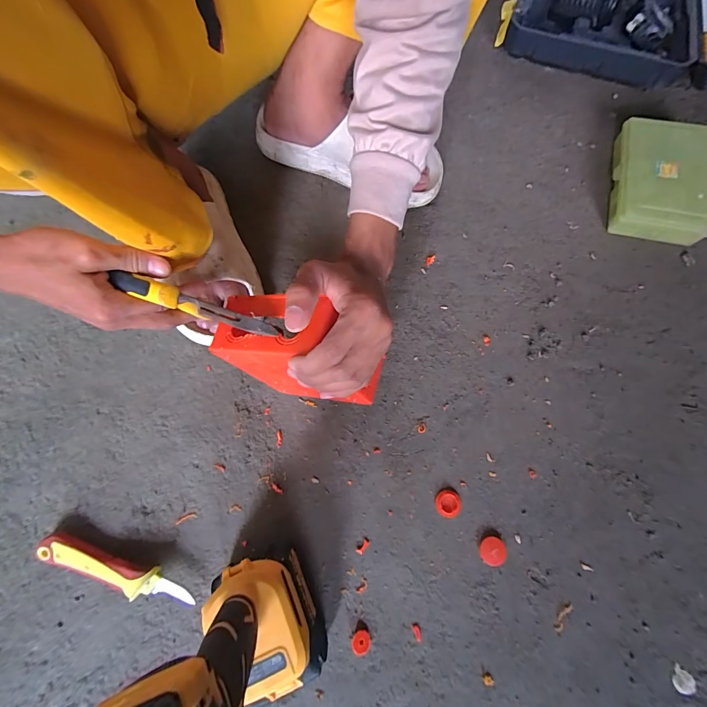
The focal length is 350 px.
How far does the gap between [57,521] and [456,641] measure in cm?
43.5

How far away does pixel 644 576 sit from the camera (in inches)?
14.12

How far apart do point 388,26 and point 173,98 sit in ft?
0.652

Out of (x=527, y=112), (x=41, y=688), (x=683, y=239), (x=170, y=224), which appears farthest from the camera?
(x=527, y=112)

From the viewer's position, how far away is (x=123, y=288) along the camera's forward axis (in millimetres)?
286

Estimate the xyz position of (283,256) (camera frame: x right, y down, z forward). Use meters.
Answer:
(-0.092, -0.128, 0.462)

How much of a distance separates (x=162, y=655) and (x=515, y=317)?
0.539 meters

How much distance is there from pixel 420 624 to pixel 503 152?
62.3 cm

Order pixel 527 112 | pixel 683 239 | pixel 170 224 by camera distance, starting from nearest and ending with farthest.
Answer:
pixel 170 224 → pixel 683 239 → pixel 527 112

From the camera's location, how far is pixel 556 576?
1.187 ft

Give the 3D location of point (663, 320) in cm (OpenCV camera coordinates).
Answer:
(39.8, -4.3, 44.9)

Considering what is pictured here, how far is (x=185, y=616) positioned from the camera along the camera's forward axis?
355mm

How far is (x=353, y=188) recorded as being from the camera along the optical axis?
31.6cm

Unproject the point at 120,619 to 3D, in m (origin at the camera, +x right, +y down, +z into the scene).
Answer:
(-0.235, 0.268, 0.353)

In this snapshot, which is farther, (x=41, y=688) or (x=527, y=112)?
(x=527, y=112)

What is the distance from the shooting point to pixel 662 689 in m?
0.329

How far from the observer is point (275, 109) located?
444mm

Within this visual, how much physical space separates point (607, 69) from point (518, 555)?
695 millimetres

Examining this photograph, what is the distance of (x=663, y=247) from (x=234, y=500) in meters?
0.644

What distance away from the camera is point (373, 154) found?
29.9 cm

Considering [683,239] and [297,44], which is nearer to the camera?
[297,44]

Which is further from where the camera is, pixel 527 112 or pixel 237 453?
pixel 527 112

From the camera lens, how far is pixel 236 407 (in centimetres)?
41.2
